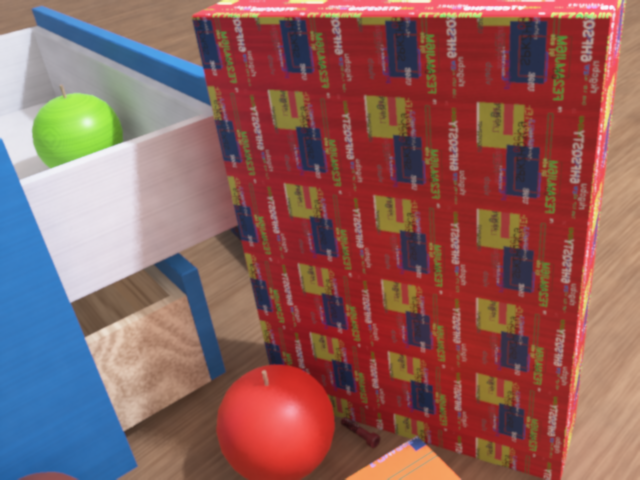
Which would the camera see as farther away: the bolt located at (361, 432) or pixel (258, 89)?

bolt located at (361, 432)

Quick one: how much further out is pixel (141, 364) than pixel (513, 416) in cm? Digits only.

6.1

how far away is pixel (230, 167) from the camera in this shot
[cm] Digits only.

37.5

